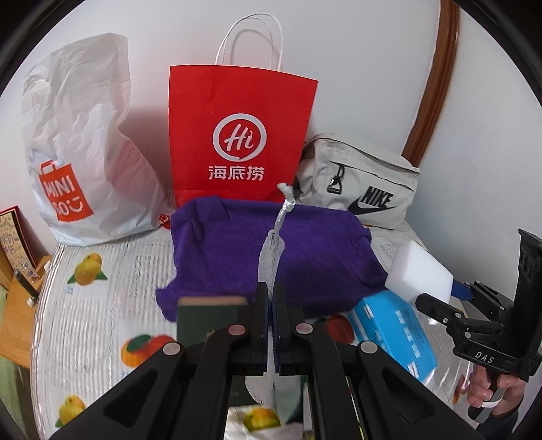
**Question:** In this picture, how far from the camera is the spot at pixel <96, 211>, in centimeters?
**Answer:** 22.0cm

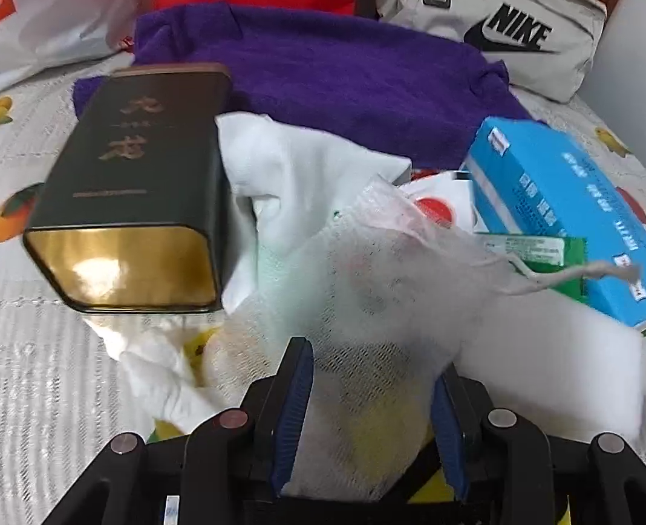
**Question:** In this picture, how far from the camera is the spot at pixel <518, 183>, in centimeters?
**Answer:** 18.7cm

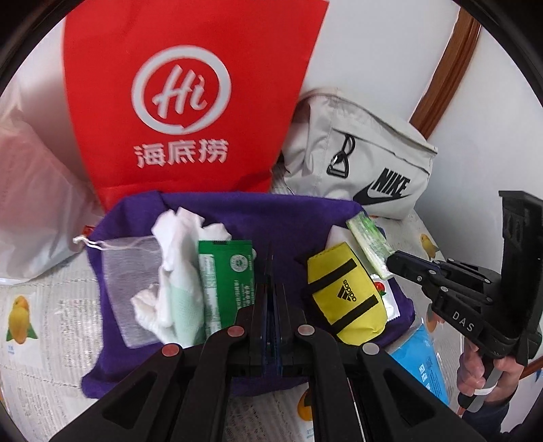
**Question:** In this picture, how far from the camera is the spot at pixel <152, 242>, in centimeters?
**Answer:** 19.5cm

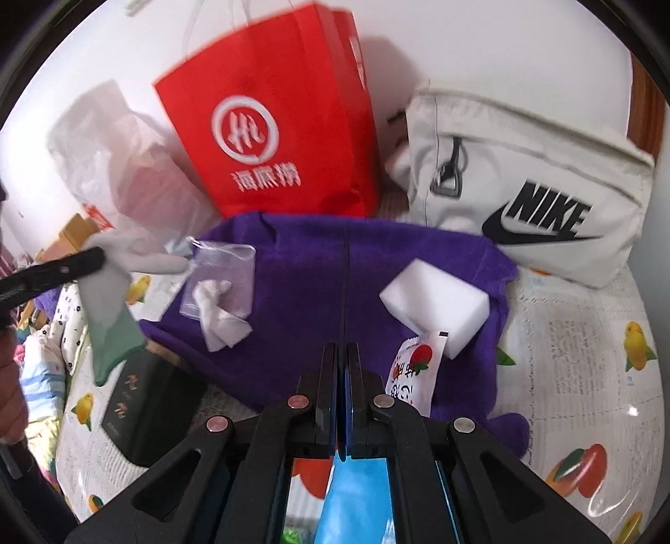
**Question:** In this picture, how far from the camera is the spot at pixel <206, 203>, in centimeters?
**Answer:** 35.1cm

